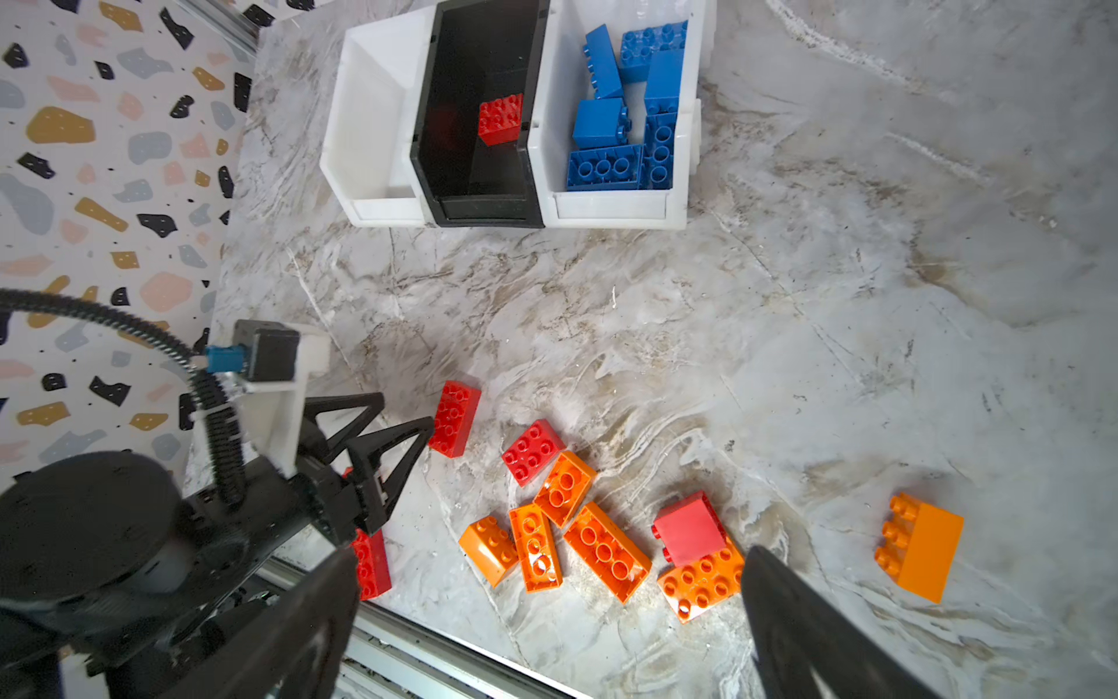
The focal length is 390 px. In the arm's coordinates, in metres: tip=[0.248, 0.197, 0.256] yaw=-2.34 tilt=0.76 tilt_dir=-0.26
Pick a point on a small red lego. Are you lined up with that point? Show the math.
Small red lego: at (498, 115)
Where the gripper would land if lowered vertically: (675, 465)
Offset right in the image ≈ -0.146 m
Offset up in the image ≈ 0.311 m
Image right, in the arm's axes = (cos(yaw), sin(yaw)) = (cos(-2.34), sin(-2.34)) = (-0.696, -0.718)
Image up, in the arm's axes = (-sin(yaw), cos(yaw)) = (0.718, -0.696)
Move = offset right × image right + offset up × image up = -0.146 × (-0.696, -0.718) + 0.311 × (0.718, -0.696) = (0.325, -0.112) m
Target = tip + move = (0.248, 0.197) + (0.325, -0.112) = (0.573, 0.085) m
Length of the move = √(0.325² + (-0.112)²) = 0.344 m
Lined up (within 0.02 m)? 0.344 ≥ 0.02, so no
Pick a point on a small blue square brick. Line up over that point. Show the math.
Small blue square brick: at (603, 124)
Where the gripper would land if lowered vertically: (675, 465)
Offset right in the image ≈ -0.037 m
Offset up in the image ≈ 0.261 m
Image right, in the arm's axes = (cos(yaw), sin(yaw)) = (cos(-2.34), sin(-2.34)) = (-0.696, -0.718)
Image up, in the arm's axes = (-sin(yaw), cos(yaw)) = (0.718, -0.696)
Move = offset right × image right + offset up × image up = -0.037 × (-0.696, -0.718) + 0.261 × (0.718, -0.696) = (0.213, -0.155) m
Target = tip + move = (0.248, 0.197) + (0.213, -0.155) = (0.461, 0.042) m
Length of the move = √(0.213² + (-0.155)²) = 0.263 m
Lined up already (within 0.02 m)? 0.263 ≥ 0.02, so no
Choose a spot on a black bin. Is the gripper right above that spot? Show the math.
Black bin: at (487, 35)
Where the gripper would land if lowered vertically: (675, 465)
Offset right in the image ≈ -0.143 m
Offset up in the image ≈ 0.370 m
Image right, in the arm's axes = (cos(yaw), sin(yaw)) = (cos(-2.34), sin(-2.34)) = (-0.696, -0.718)
Image up, in the arm's axes = (-sin(yaw), cos(yaw)) = (0.718, -0.696)
Move = offset right × image right + offset up × image up = -0.143 × (-0.696, -0.718) + 0.370 × (0.718, -0.696) = (0.365, -0.155) m
Target = tip + move = (0.248, 0.197) + (0.365, -0.155) = (0.613, 0.042) m
Length of the move = √(0.365² + (-0.155)²) = 0.397 m
Lined up (within 0.02 m)? 0.397 ≥ 0.02, so no
